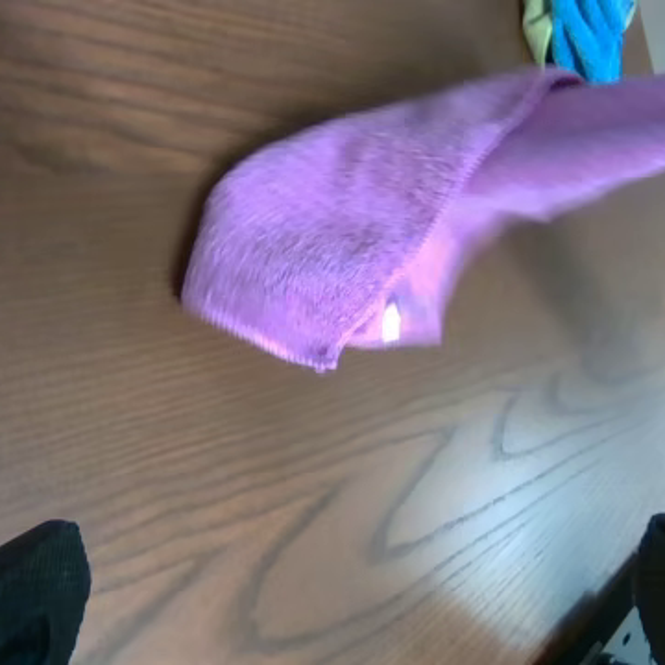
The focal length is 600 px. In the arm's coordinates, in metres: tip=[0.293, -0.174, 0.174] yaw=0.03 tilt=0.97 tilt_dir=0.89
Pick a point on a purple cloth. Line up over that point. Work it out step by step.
Purple cloth: at (351, 218)
Spot straight below the gripper: (8, 496)
Error right in the picture ≈ 0.112 m
Error up in the picture ≈ 0.125 m
Picture right, in the arm's axes = (cos(yaw), sin(yaw)) = (cos(0.03), sin(0.03)) = (1.000, 0.030)
Picture up, in the arm's axes = (-sin(yaw), cos(yaw)) = (-0.030, 1.000)
Move = error right · picture right + error up · picture up = 0.112 · (1.000, 0.030) + 0.125 · (-0.030, 1.000) = (0.108, 0.128) m
Goal = tip + move = (0.293, -0.174) + (0.108, 0.128) = (0.401, -0.046) m
Distance to move = √(0.108² + 0.128²) = 0.167 m
Lined up already (within 0.02 m)? 0.167 ≥ 0.02, so no
